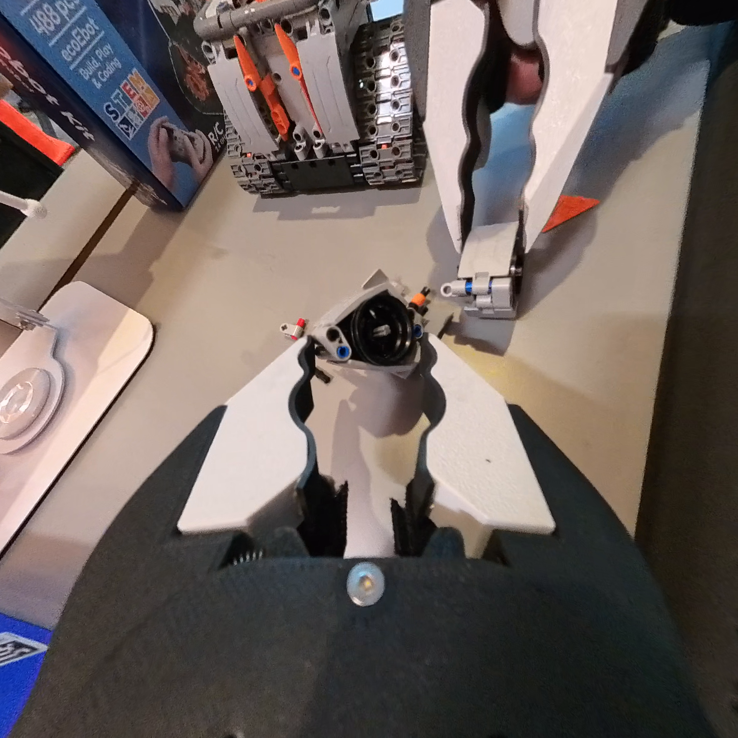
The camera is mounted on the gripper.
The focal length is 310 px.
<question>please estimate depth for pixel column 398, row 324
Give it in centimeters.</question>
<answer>13.8</answer>
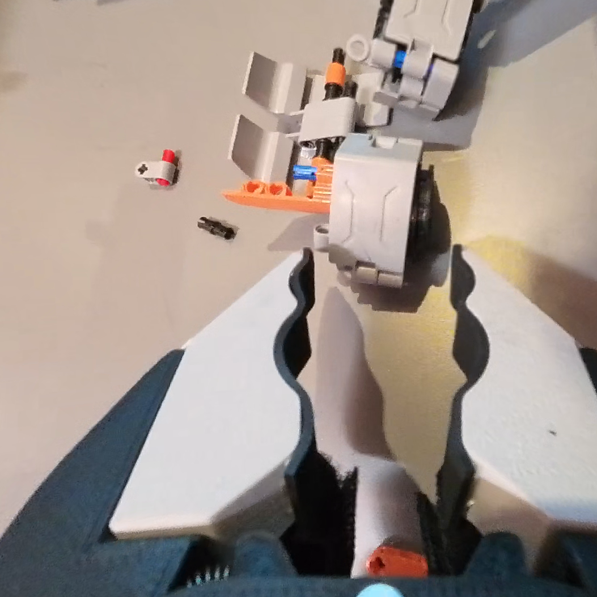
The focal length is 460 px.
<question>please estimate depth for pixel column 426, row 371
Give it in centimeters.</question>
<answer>15.0</answer>
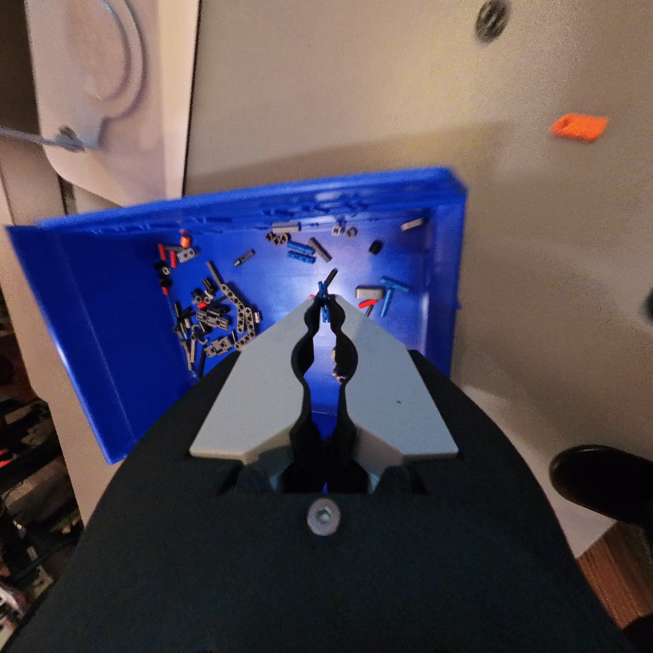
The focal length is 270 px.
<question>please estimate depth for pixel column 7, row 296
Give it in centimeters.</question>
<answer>39.6</answer>
